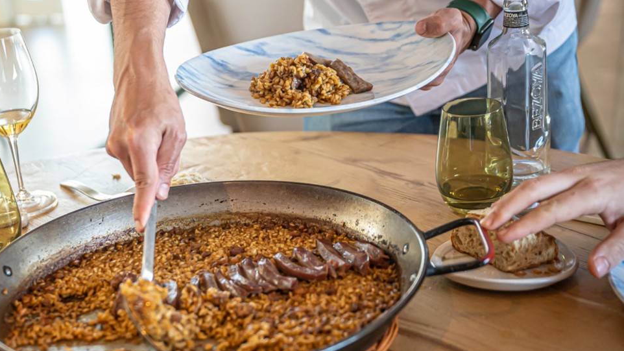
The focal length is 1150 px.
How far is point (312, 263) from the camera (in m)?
1.130
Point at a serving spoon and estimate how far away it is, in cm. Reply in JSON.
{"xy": [147, 276], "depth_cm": 112.0}
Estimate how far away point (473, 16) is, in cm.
142.4
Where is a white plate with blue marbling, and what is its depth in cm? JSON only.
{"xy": [346, 44], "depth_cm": 143.1}
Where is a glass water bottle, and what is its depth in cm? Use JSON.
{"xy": [521, 87], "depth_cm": 138.0}
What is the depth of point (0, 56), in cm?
139.1
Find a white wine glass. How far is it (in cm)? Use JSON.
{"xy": [6, 97], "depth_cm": 140.2}
